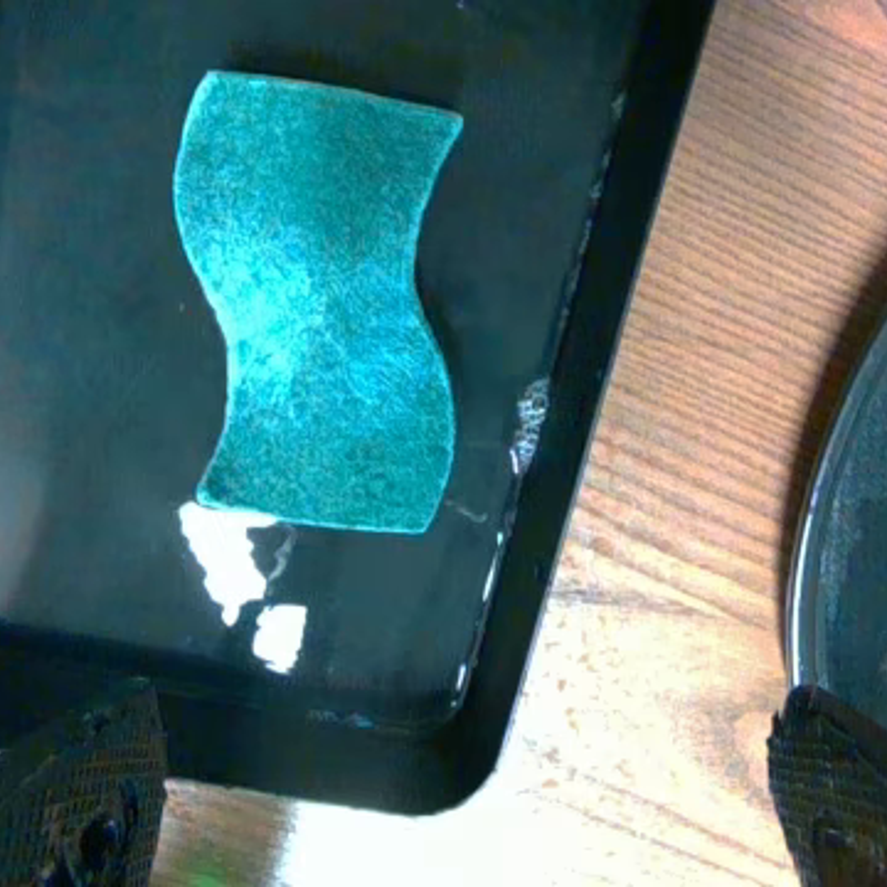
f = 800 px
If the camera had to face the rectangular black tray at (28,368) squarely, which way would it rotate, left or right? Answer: Left
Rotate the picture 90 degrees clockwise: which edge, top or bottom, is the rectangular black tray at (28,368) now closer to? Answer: Top
